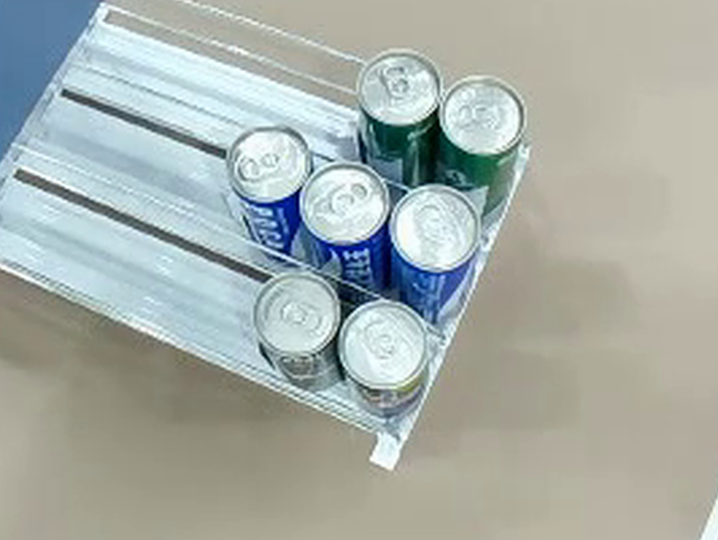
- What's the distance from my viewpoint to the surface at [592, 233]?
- 70.0 cm
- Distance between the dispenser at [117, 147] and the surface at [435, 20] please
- 26.9 cm
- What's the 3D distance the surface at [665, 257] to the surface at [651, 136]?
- 9.6 cm
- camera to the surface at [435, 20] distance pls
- 75.3 cm
